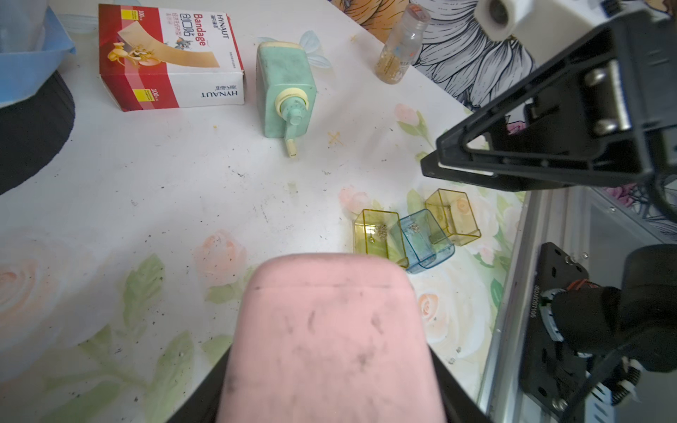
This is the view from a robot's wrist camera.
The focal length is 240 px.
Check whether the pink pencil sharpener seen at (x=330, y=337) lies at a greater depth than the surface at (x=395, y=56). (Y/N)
N
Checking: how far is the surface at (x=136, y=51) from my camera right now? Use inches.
9.7 in
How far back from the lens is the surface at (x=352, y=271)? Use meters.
0.070 m
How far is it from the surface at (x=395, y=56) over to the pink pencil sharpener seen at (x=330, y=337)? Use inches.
16.2 in
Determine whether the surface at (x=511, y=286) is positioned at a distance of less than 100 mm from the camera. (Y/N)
N
